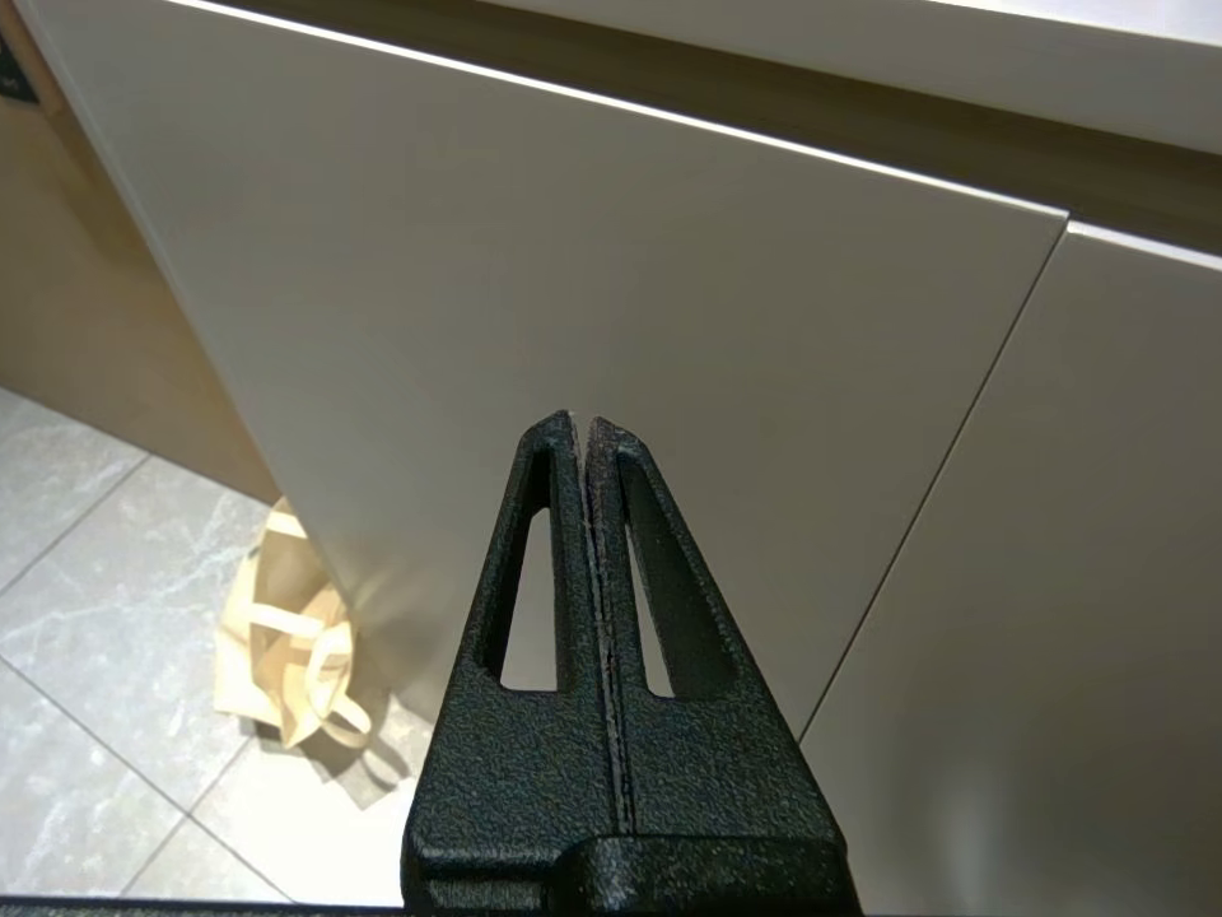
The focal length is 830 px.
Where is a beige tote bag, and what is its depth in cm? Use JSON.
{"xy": [292, 636], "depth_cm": 103.3}
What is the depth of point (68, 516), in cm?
135.7
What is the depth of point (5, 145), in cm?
84.7
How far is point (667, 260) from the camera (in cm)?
31.9
